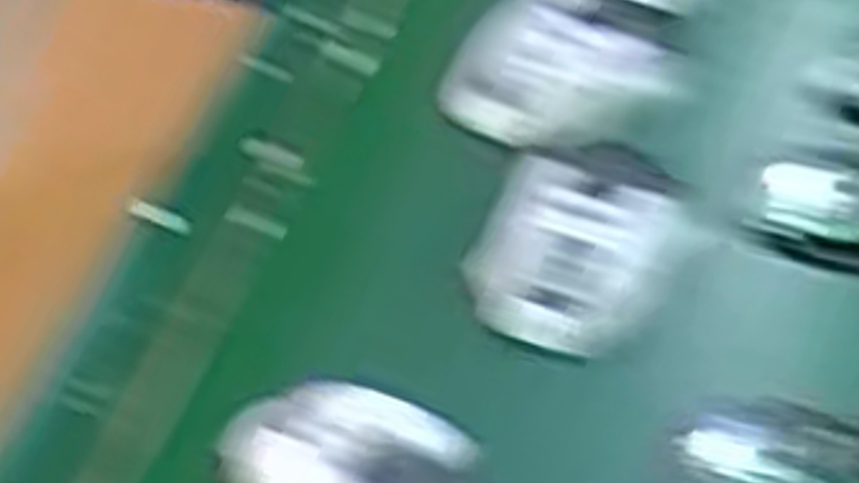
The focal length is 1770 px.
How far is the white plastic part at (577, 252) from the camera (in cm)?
70.9
